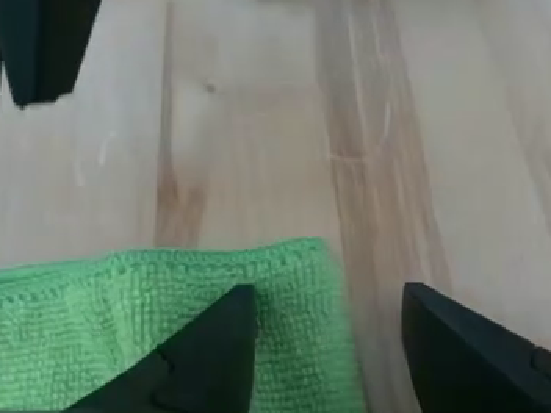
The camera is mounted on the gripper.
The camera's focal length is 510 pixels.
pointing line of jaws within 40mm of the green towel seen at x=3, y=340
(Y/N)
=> N
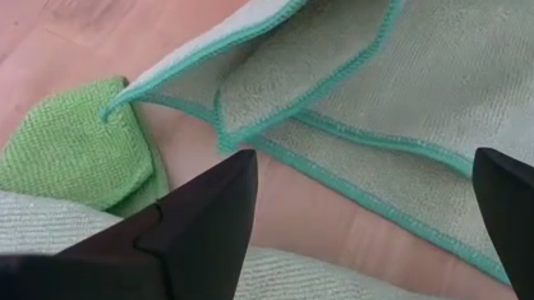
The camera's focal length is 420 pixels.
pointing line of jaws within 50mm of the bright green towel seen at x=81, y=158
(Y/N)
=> N
